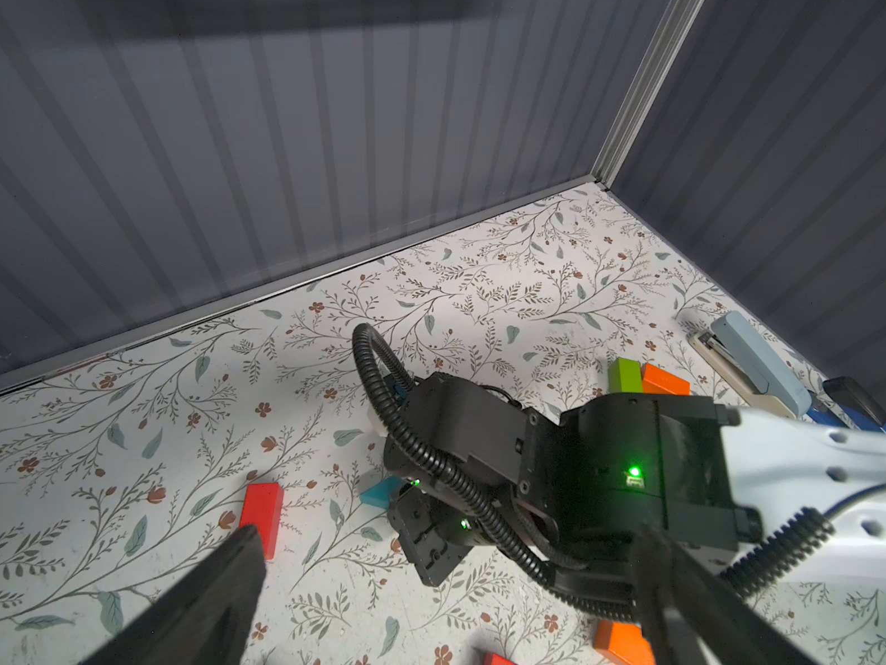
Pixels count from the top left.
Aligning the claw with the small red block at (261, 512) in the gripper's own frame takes 17.0 cm to the left and 21.0 cm down.
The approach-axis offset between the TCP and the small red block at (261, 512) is 17.5 cm.
